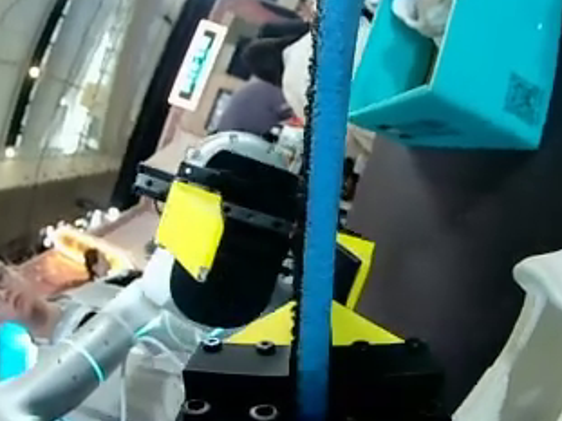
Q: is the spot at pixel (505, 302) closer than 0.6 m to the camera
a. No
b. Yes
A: b
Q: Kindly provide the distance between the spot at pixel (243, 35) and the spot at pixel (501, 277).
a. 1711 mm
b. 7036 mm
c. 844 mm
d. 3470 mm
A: b
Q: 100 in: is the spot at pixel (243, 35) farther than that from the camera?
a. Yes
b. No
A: a
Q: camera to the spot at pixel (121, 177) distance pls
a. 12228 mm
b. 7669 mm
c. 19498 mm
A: b
